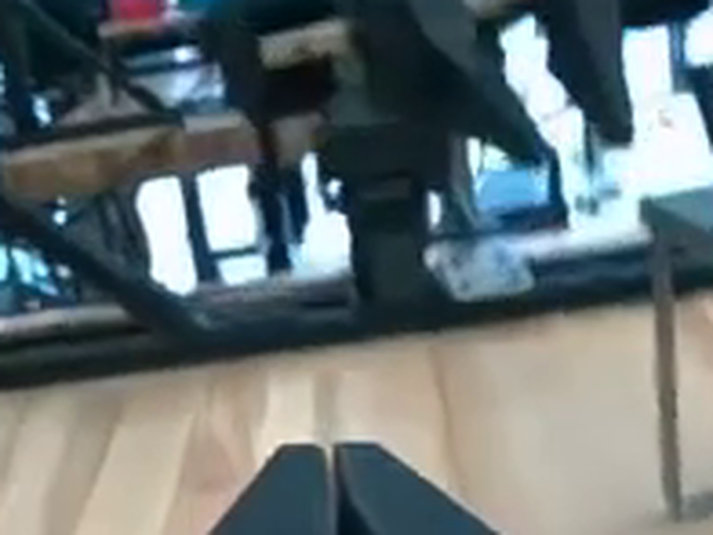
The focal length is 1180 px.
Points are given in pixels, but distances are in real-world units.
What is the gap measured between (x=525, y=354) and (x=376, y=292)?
0.108 m

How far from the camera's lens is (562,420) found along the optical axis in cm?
60.5

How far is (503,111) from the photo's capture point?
0.398m

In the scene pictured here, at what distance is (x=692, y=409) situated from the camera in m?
0.599

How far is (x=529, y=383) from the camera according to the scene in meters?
0.658

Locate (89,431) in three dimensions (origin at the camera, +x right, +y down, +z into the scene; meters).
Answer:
(-0.158, 0.096, 0.680)

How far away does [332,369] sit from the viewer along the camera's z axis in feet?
2.377

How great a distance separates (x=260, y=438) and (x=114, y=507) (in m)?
0.093

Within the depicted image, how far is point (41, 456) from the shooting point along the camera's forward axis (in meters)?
0.653

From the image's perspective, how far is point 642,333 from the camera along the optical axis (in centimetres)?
70.7

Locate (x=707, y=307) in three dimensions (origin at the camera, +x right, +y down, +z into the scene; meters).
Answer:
(0.206, 0.025, 0.730)

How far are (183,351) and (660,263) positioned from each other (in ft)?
1.237

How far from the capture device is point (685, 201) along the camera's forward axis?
1.475ft

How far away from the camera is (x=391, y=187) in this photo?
0.745 meters

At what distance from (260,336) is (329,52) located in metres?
0.366

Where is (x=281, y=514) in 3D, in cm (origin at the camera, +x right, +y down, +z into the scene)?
(-0.6, 1.8, 8.7)
